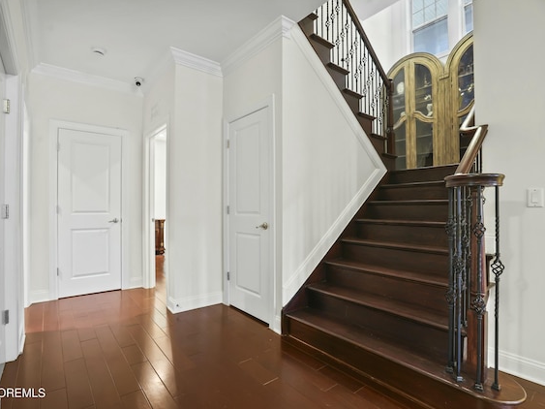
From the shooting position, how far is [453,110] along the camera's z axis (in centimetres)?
428

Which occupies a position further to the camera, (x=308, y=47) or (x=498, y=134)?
(x=308, y=47)

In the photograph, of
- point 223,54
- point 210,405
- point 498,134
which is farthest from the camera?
point 223,54

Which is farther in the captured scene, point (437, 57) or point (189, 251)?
point (437, 57)

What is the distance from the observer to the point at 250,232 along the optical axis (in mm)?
3039

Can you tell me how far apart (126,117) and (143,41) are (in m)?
1.27

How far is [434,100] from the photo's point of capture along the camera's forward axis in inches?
176

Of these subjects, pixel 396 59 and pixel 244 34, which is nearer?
pixel 244 34

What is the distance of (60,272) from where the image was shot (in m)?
3.43

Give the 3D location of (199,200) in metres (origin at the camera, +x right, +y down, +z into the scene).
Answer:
(-0.79, -0.05, 3.28)

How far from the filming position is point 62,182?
11.4ft

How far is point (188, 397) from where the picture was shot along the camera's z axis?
1733 millimetres

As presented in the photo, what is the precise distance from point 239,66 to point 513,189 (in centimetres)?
258

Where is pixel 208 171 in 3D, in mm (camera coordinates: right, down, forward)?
(-709, -368, 3350)

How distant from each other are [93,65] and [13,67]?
1439 mm

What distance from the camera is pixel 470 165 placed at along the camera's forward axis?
76.1 inches

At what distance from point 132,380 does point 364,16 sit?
574 cm

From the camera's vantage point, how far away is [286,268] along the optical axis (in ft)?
8.75

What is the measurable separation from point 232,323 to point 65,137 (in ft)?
9.42

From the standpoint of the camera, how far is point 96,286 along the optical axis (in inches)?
144

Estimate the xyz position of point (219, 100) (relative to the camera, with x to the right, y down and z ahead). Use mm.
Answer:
(-606, -1173, 3432)

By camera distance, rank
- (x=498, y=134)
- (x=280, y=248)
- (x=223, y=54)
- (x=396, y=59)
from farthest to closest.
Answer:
(x=396, y=59), (x=223, y=54), (x=280, y=248), (x=498, y=134)

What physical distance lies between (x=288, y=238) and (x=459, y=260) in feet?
4.30
